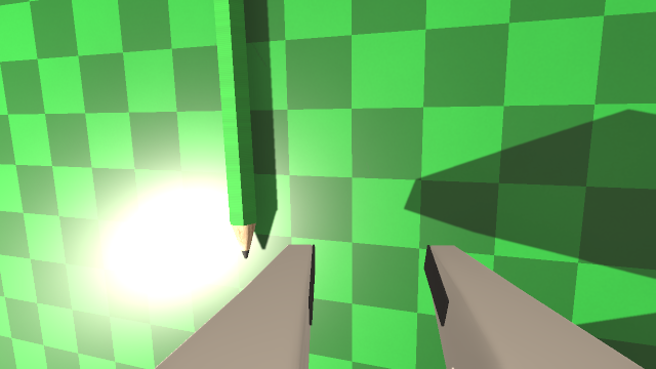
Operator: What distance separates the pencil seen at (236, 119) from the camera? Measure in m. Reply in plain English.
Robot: The pencil seen at (236, 119) sits about 0.124 m away.
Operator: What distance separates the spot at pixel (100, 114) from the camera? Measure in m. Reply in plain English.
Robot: The spot at pixel (100, 114) sits about 0.152 m away.
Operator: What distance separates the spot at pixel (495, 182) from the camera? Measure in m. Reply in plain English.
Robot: The spot at pixel (495, 182) sits about 0.112 m away.
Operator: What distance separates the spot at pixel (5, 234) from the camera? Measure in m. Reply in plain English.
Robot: The spot at pixel (5, 234) sits about 0.182 m away.
